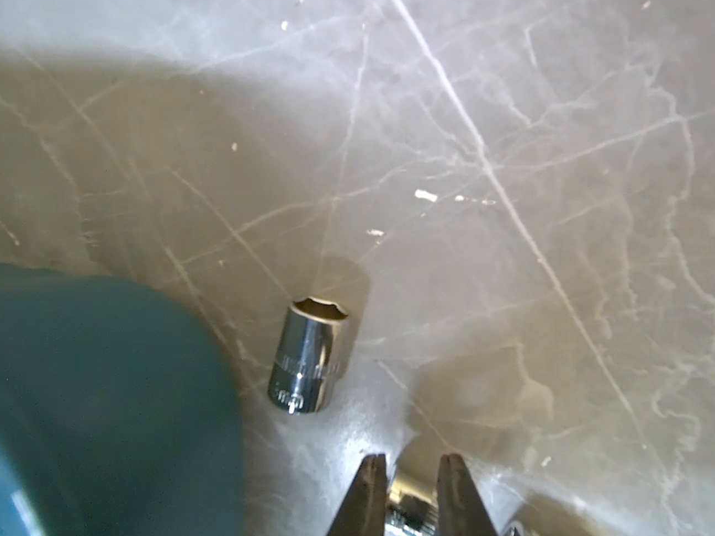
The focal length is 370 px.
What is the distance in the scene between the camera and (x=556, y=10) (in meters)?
0.092

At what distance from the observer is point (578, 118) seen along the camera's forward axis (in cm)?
9.4

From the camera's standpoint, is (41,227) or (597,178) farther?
(41,227)

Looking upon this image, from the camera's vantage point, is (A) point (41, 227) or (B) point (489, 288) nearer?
(B) point (489, 288)

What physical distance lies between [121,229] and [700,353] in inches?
6.93

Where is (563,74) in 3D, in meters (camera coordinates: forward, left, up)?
(0.094, -0.056, 0.049)

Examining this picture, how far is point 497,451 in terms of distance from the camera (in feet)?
0.354

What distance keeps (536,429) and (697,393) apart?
44mm

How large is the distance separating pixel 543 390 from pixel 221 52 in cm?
13.3

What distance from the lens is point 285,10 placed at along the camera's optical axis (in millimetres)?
109

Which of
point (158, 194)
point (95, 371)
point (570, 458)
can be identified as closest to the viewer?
point (95, 371)

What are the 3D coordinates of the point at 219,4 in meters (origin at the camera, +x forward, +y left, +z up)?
(0.114, 0.040, 0.072)

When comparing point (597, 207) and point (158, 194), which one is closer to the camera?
point (597, 207)

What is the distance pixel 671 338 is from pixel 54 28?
0.666 feet

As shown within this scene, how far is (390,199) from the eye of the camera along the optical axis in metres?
0.108

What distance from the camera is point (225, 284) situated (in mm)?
122

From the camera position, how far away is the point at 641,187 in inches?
3.61

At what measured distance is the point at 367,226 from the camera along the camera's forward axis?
11.0cm

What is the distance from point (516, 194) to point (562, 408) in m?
0.059

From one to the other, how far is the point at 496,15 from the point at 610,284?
0.248 feet

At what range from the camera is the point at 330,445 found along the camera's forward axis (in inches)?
4.73

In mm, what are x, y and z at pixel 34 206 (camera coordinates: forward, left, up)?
(135, 105, 19)

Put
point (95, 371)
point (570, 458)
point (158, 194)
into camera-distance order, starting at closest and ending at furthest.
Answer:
point (95, 371)
point (570, 458)
point (158, 194)
